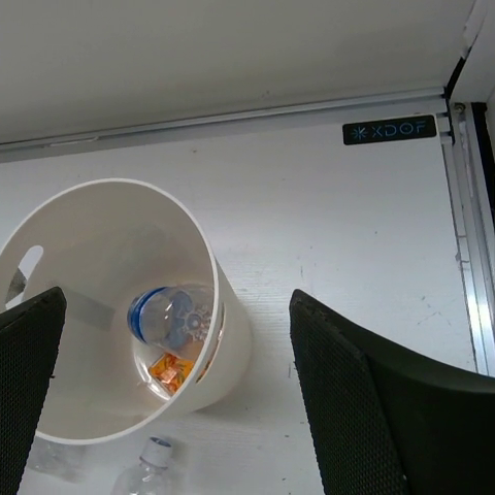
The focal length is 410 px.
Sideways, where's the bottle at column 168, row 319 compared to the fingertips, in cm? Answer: left 1.9 centimeters
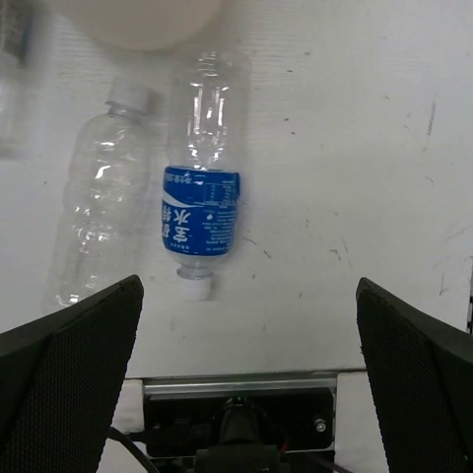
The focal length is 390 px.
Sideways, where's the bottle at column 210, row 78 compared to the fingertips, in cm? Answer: left 4.4 centimeters
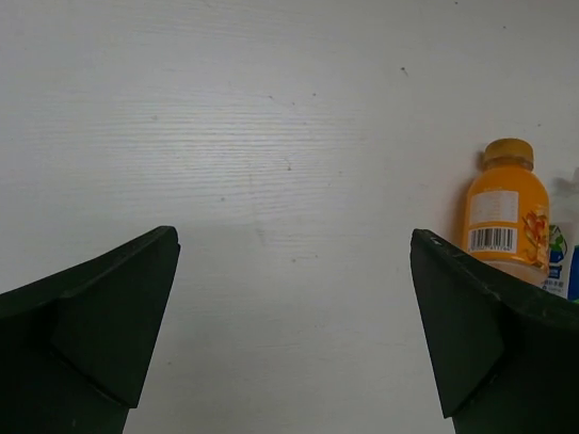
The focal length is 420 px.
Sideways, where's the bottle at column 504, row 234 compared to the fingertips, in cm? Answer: right 15.0 centimeters
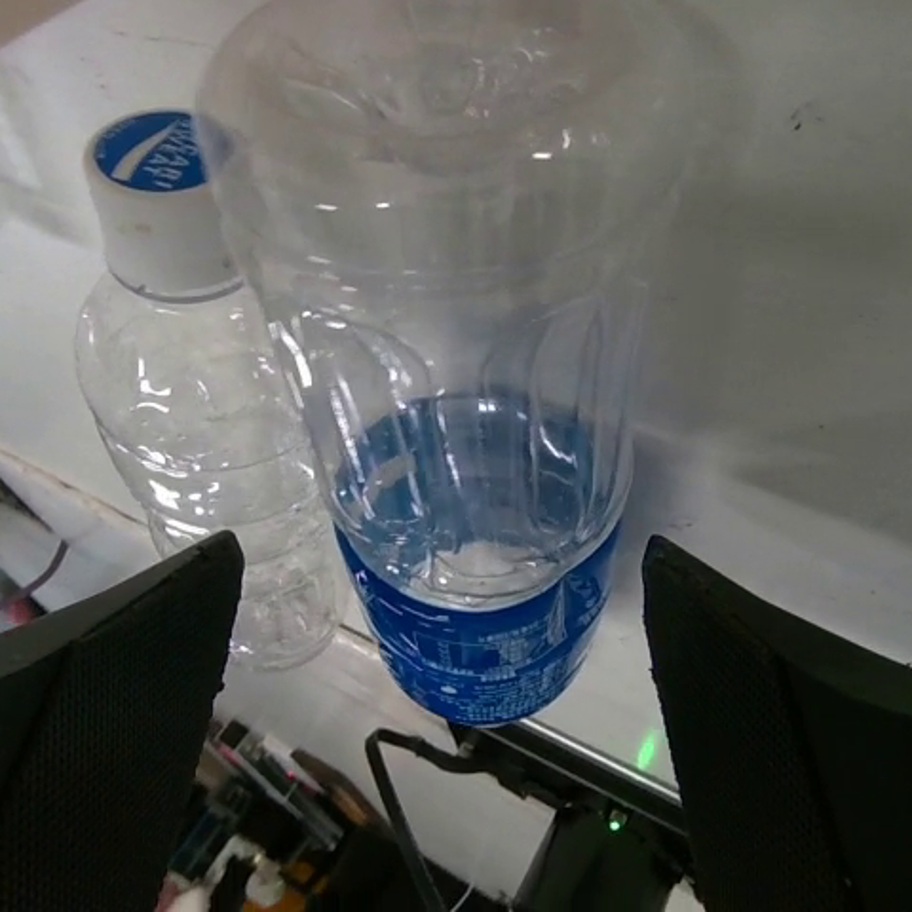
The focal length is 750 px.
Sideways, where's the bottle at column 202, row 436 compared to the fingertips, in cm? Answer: left 5.7 centimeters
